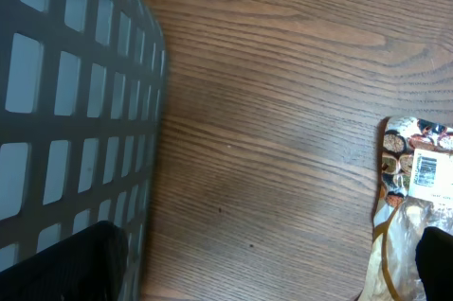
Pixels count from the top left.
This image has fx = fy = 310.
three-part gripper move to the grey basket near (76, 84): Left: 88 millimeters / up: 30 millimeters / forward: 65 millimeters
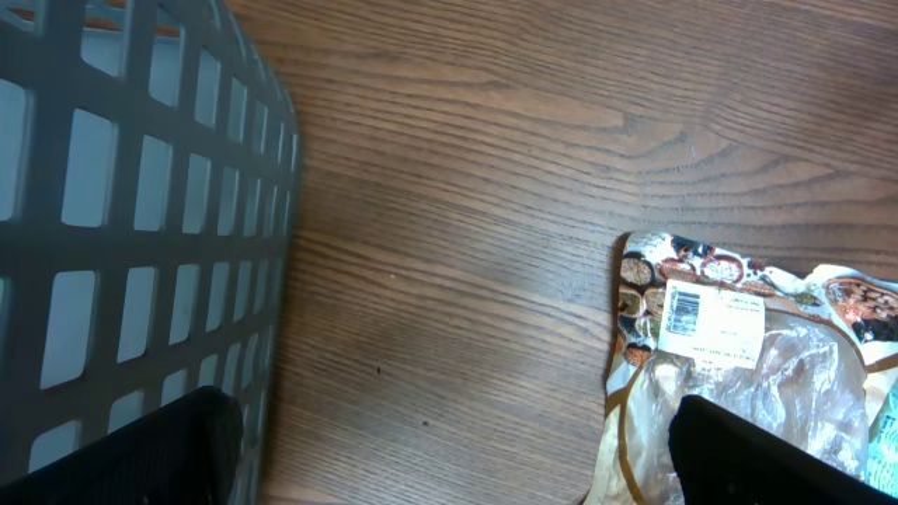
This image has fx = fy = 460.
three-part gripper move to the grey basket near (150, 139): Left: 88 millimeters / up: 44 millimeters / forward: 64 millimeters
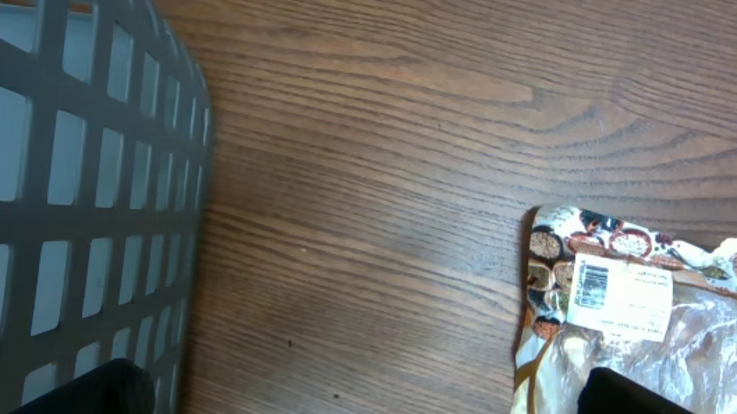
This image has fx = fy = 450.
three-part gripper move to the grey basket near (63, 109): Left: 87 millimeters / up: 45 millimeters / forward: 63 millimeters
